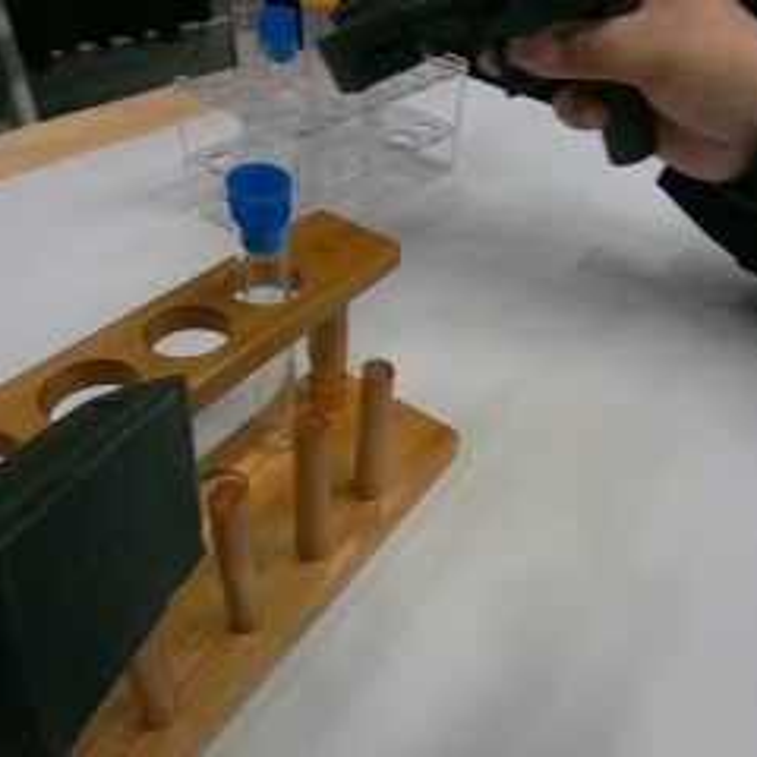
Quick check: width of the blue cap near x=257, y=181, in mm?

14 mm.

